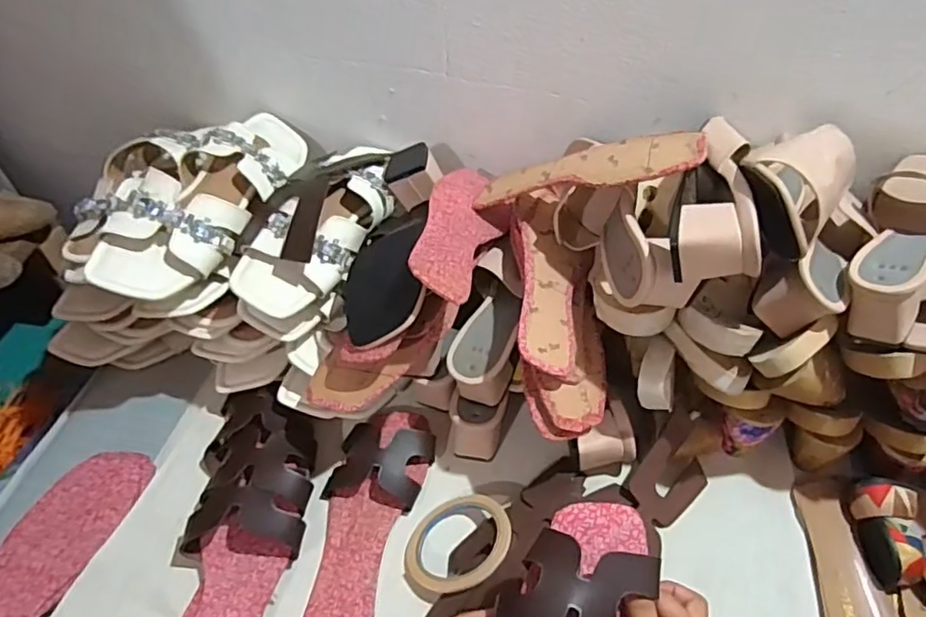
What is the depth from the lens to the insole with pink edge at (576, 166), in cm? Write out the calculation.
Edges: (484, 189), (707, 151)
True size parallel to the image plane ≈ 21.1 cm
Size in pixels = √((707 − 484)² + (189 − 151)²) = 226 px
Focal length ≈ 610 px
Distance = focal length × true size ÷ size in pixels = 610 × 21.1 ÷ 226 = 57.0 cm
